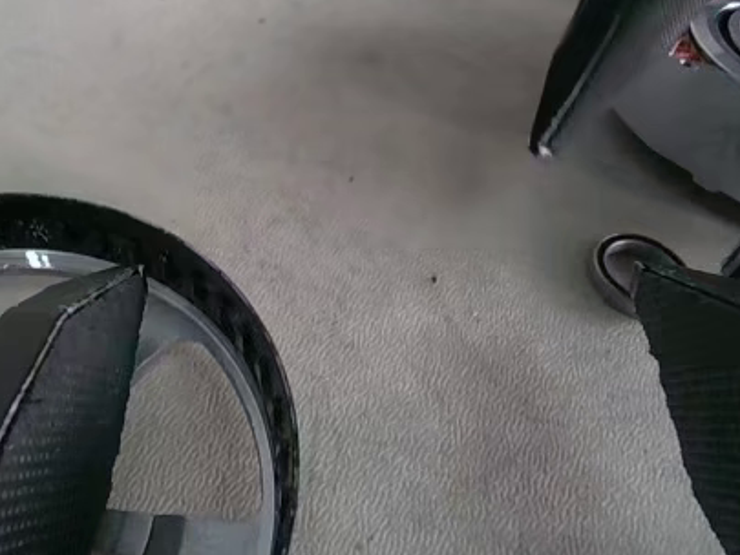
how far is it the spot at (240, 283) to the spot at (666, 340)
Give it in cm. Roughly is fine. Reply in plain English.
=> My estimate is 6 cm.
Which lies at the greater depth: the spot at (240, 283) or the spot at (66, 293)? Reply in plain English.
=> Looks like the spot at (240, 283).
Is the spot at (245, 358) further back in the scene than the spot at (181, 61)? (yes/no)
=> no
